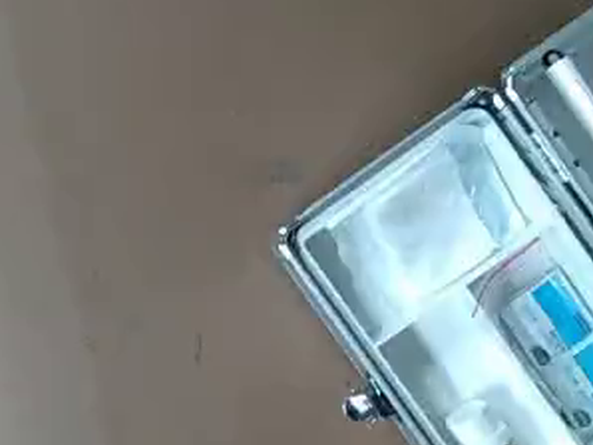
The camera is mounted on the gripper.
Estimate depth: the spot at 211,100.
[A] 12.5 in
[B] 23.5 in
B
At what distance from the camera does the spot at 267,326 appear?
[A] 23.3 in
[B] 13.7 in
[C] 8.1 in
A
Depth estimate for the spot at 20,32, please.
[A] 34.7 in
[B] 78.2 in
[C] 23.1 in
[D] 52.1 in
C
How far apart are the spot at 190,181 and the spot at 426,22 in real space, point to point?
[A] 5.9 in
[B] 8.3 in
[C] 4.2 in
B
